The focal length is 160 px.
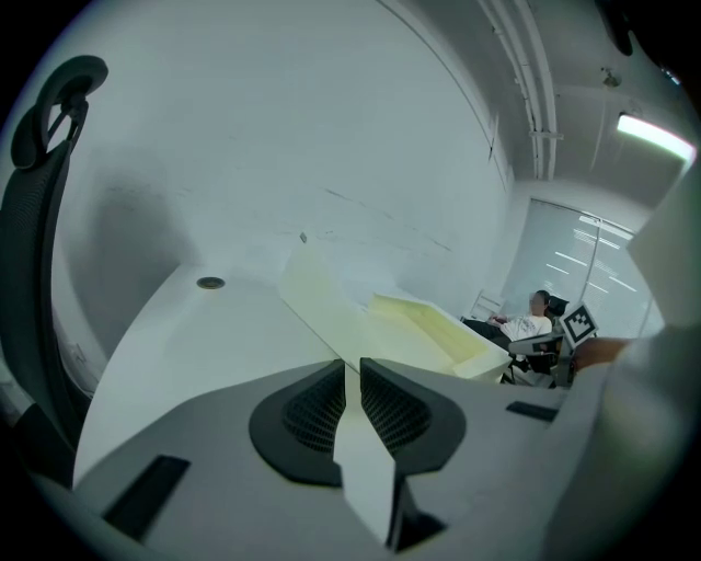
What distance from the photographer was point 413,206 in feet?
2.424

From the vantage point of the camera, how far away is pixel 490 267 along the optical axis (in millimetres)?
2014

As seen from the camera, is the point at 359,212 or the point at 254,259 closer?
the point at 254,259

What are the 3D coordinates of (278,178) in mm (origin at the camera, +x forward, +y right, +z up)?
(414, -217, 293)

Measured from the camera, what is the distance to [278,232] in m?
0.475

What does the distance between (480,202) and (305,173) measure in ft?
4.807

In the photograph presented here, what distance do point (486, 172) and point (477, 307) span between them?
1.866 meters

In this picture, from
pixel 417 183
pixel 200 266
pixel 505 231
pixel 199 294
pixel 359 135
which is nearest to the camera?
pixel 199 294

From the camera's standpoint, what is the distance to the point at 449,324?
414 mm

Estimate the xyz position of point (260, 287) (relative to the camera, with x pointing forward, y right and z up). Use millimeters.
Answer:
(424, -258, -25)

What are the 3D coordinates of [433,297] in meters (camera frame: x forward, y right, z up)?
(1.215, 0.622, -0.146)

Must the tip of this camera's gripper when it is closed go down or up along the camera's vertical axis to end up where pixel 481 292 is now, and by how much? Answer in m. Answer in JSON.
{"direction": "down", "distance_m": 0.145}

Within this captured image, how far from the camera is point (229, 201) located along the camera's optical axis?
0.367 metres

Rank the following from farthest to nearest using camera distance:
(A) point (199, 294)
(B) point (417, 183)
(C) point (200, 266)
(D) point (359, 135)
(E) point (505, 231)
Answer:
(E) point (505, 231)
(B) point (417, 183)
(D) point (359, 135)
(C) point (200, 266)
(A) point (199, 294)

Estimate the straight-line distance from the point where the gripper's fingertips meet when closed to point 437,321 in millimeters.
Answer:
418

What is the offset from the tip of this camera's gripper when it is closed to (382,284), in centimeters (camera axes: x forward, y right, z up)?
(70.3, 13.8, 2.6)

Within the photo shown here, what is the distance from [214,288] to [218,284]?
1.07 inches

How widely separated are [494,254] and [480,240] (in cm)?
93.0

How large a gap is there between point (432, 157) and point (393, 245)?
0.516m

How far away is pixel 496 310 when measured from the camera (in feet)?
6.284

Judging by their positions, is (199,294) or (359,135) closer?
(199,294)

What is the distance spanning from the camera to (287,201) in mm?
454

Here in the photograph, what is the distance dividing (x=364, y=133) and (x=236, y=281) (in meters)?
0.647

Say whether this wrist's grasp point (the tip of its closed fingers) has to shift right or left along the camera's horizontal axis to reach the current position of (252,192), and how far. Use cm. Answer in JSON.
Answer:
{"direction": "left", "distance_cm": 29.1}

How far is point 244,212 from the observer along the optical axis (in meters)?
0.401

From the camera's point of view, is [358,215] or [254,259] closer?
[254,259]

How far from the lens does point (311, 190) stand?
0.478m
